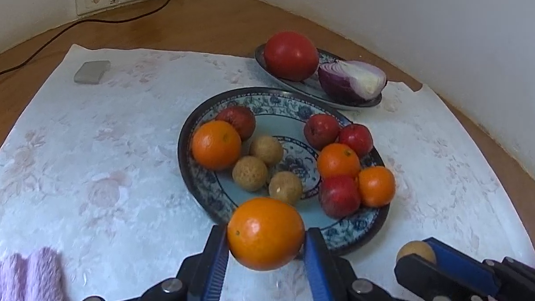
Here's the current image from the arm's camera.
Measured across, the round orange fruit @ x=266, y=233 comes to 3.3 cm.
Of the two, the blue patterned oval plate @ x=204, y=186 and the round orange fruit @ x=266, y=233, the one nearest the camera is the round orange fruit.
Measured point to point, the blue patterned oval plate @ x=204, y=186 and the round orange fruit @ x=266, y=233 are 8.8 cm apart.
